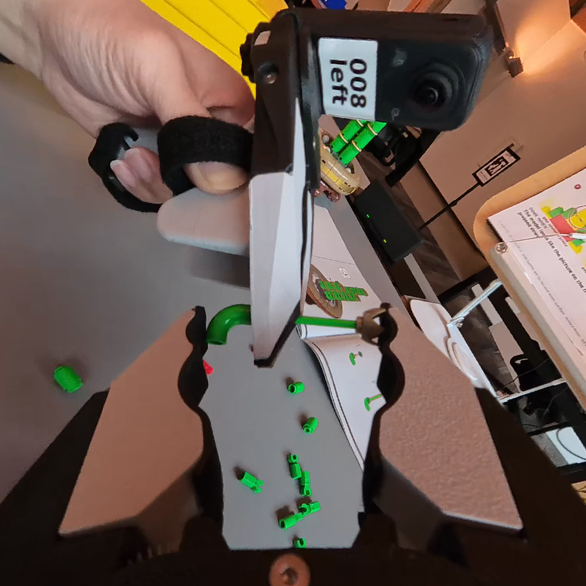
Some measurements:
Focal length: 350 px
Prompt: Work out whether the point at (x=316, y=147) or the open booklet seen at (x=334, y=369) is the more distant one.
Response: open booklet seen at (x=334, y=369)

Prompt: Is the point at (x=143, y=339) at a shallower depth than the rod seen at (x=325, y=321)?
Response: no

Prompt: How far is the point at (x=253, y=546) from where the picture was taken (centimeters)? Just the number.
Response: 16.2

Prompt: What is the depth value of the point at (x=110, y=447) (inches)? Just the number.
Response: 2.8

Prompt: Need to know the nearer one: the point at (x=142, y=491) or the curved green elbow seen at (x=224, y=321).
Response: point at (x=142, y=491)

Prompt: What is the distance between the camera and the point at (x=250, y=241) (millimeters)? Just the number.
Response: 124

